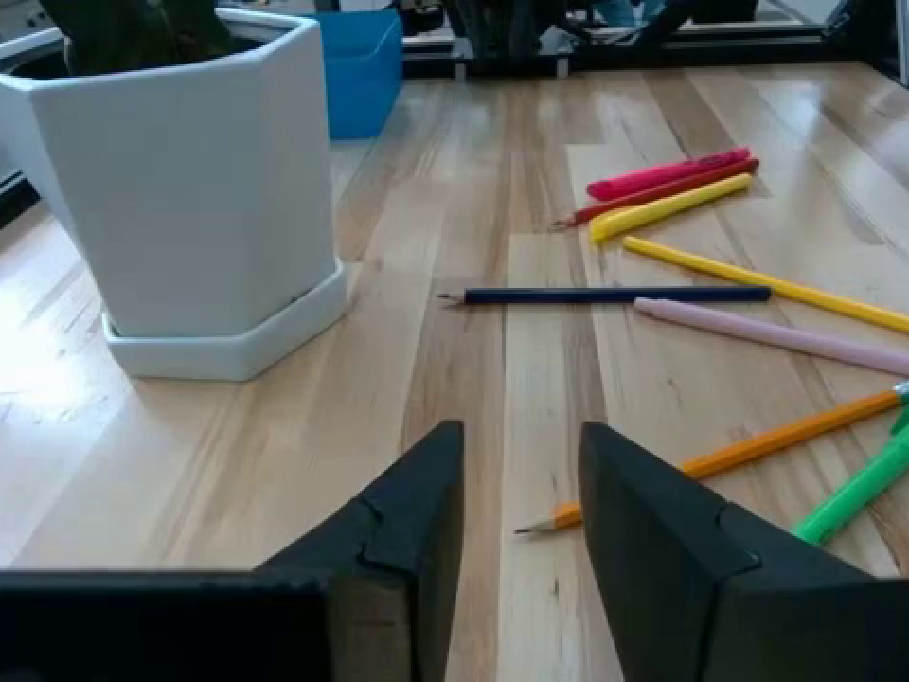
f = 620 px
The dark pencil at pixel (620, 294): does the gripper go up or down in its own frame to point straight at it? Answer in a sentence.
In the tool frame, pointing straight at the dark pencil at pixel (620, 294) requires the gripper to move down.

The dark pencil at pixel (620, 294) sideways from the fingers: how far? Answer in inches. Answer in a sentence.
Centering the tool tip on the dark pencil at pixel (620, 294) calls for a sideways translation of 2.6 in right.

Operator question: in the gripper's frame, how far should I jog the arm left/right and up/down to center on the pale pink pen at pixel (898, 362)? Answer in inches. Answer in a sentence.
In the tool frame, pointing the fingers straight at the pale pink pen at pixel (898, 362) calls for a shift of 7.2 in right and 1.8 in down.

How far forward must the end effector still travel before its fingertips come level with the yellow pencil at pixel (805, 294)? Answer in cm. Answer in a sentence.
Moving straight along its axis, the tool tip reaches the level of the yellow pencil at pixel (805, 294) after 21.3 cm.

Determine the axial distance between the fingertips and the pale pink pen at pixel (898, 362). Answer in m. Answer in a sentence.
In the pointing direction, the distance still to close between the jaws and the pale pink pen at pixel (898, 362) is 0.162 m.

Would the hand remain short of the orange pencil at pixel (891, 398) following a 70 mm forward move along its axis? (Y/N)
Y

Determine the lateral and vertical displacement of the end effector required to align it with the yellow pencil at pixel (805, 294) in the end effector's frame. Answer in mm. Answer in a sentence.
Aligning the claw with the yellow pencil at pixel (805, 294) in the tool frame takes 162 mm right and 28 mm down.

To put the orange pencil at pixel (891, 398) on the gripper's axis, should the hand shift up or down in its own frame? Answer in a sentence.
To aim directly at the orange pencil at pixel (891, 398), the end effector must shift, in its own frame, down.

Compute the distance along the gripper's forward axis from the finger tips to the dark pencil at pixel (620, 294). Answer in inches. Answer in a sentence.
Along the tool axis, the dark pencil at pixel (620, 294) sits beyond the tool tip by 8.8 in.

